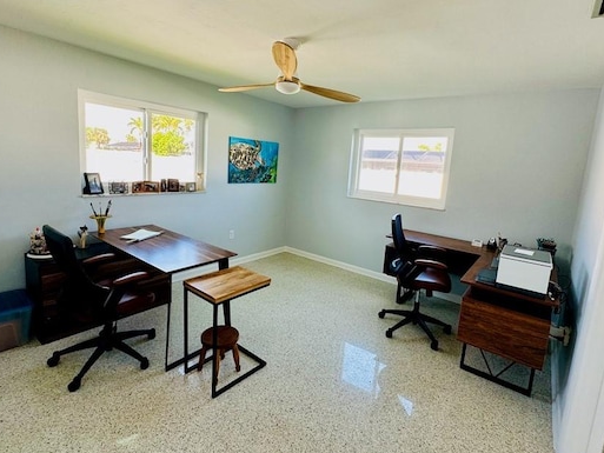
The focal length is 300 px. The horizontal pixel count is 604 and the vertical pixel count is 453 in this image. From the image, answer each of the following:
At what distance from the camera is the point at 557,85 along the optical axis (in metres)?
2.70

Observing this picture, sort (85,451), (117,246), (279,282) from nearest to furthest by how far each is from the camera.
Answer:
(85,451) → (117,246) → (279,282)

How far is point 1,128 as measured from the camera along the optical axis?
234 cm

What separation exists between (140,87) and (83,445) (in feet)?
9.68

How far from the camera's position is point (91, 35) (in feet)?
7.54

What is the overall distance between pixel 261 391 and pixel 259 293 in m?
1.48

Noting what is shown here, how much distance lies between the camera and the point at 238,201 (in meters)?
4.31

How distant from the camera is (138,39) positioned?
230cm

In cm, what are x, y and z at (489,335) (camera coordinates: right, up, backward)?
(136, -78, -224)

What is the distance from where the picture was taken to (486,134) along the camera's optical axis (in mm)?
3277

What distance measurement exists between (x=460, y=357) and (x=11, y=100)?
13.6ft

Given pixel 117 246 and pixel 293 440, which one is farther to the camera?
pixel 117 246

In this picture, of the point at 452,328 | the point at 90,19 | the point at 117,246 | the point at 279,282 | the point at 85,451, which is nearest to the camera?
the point at 85,451

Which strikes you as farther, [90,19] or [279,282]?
[279,282]

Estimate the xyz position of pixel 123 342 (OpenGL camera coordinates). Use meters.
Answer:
(-1.37, -0.88, -2.41)

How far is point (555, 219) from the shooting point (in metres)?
3.03

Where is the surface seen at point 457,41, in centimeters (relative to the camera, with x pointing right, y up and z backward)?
(105, 125, -196)

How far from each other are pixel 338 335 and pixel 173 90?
3103 millimetres

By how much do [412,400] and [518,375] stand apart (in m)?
0.97

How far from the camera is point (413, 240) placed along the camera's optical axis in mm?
3457

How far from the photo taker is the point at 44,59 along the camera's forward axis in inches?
95.7

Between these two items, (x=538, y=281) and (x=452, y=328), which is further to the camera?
(x=452, y=328)

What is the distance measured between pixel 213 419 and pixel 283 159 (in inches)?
145
